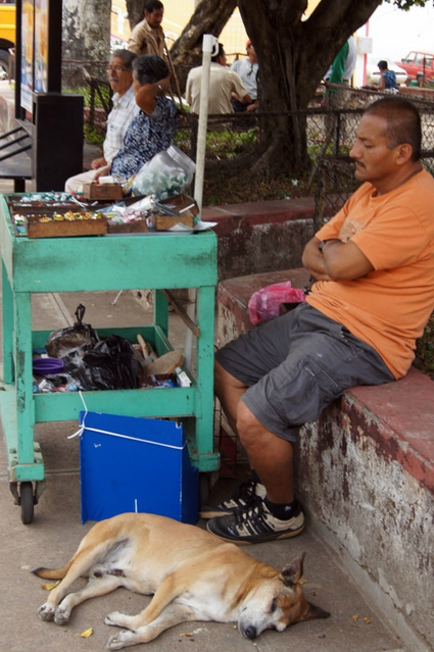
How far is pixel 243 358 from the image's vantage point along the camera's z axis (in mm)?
4612

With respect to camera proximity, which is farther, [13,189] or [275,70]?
[13,189]

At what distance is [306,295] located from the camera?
4.48 meters

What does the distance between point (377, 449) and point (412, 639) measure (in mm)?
665

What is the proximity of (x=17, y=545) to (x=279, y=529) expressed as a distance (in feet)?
3.54

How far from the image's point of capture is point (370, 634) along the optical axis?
3694mm

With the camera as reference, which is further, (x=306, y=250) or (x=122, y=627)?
(x=306, y=250)

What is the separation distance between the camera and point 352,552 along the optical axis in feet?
13.3

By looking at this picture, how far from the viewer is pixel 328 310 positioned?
13.7ft

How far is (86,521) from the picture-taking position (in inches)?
169

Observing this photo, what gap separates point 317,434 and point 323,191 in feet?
5.89

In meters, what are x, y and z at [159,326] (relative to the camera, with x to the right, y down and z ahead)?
(-0.31, 0.00, 5.63)

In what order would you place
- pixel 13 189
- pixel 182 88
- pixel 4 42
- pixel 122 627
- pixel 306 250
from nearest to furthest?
pixel 122 627 < pixel 306 250 < pixel 13 189 < pixel 182 88 < pixel 4 42

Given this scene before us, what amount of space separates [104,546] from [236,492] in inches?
36.2

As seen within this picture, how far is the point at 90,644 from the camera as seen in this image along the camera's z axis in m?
3.54

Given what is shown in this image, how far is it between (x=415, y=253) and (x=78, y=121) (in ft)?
16.7

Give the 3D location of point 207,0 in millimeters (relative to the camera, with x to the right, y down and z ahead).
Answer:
(-126, -4493, 13963)

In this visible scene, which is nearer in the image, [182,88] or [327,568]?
[327,568]

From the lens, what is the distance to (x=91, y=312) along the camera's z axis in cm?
697

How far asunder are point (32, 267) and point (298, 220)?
3707 mm

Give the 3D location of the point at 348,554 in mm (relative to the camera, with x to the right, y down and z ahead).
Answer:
(522, 907, 4102)

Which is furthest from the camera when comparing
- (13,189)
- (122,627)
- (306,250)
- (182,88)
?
(182,88)

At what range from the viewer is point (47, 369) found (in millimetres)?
4739
